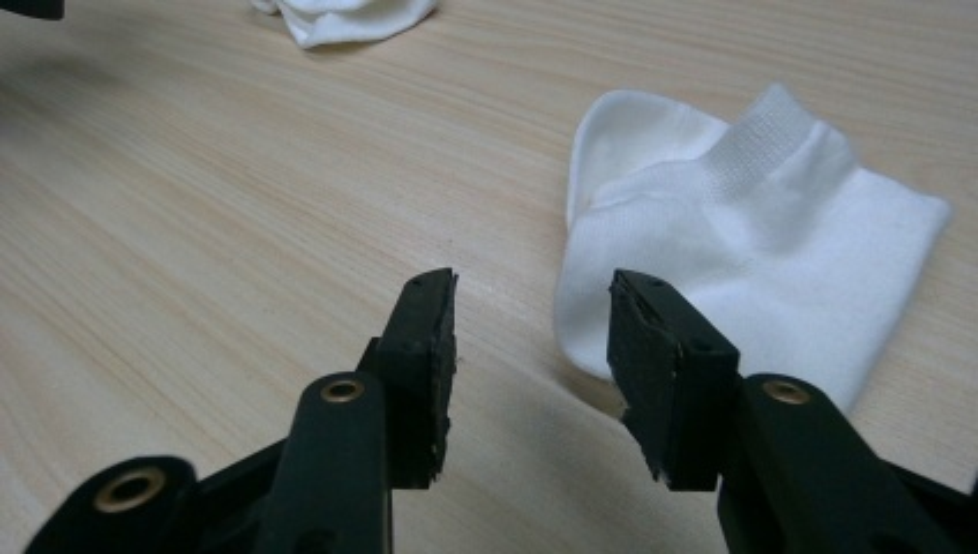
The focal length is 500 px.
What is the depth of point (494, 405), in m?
0.130
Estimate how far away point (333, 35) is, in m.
0.222
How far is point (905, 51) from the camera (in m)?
0.186
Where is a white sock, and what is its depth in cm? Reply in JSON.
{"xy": [741, 211], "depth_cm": 13.3}
